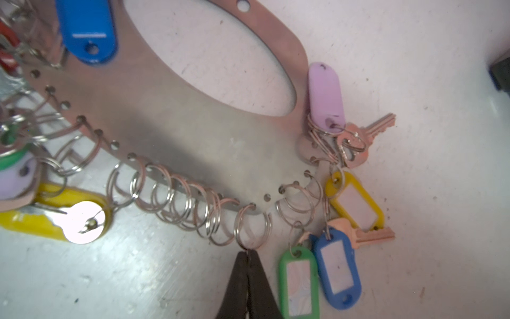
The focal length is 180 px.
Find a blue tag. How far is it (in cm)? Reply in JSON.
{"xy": [333, 251], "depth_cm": 10.8}
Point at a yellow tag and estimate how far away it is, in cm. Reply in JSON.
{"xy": [353, 203], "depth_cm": 11.6}
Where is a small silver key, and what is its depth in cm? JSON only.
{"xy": [80, 219], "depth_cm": 8.6}
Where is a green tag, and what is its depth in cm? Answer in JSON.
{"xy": [298, 266], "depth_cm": 10.5}
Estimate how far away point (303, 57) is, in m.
0.118
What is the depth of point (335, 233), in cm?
10.9
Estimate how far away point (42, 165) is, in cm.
8.5
